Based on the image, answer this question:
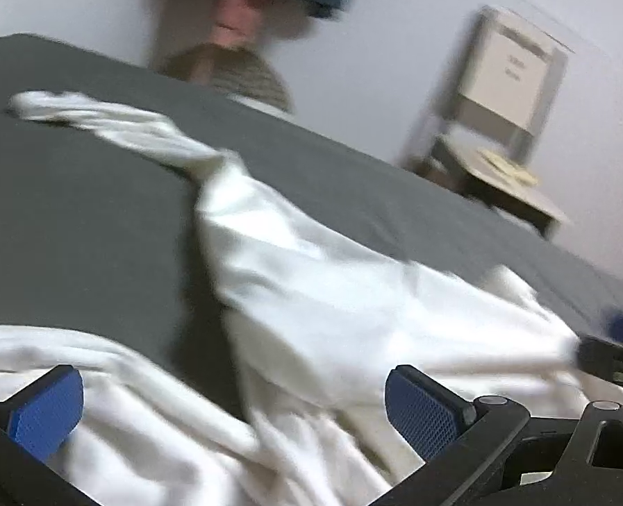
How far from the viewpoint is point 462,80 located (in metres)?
1.877

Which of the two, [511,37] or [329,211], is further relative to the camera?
[511,37]

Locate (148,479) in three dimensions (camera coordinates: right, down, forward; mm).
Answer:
(-64, 92, 194)

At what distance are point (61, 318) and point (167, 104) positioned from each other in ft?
1.392

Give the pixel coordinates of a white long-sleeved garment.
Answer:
(305,265)

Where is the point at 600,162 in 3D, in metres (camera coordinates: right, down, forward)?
(1.321, -0.403, 2.121)

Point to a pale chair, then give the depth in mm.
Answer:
[492, 126], 1983 mm

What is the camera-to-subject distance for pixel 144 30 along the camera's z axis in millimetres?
1480

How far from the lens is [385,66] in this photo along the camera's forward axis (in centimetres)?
189.3

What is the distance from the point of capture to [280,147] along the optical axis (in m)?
0.643

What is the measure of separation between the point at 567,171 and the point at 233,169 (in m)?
2.095

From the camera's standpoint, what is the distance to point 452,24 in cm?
182.4

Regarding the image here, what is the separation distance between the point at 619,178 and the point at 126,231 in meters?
2.435

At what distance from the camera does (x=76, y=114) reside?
0.435 metres

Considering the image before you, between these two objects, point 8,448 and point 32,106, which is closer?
point 8,448

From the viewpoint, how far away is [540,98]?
6.317ft

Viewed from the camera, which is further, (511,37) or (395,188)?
(511,37)

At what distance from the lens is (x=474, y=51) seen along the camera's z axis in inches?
72.42

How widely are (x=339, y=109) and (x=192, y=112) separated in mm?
1421
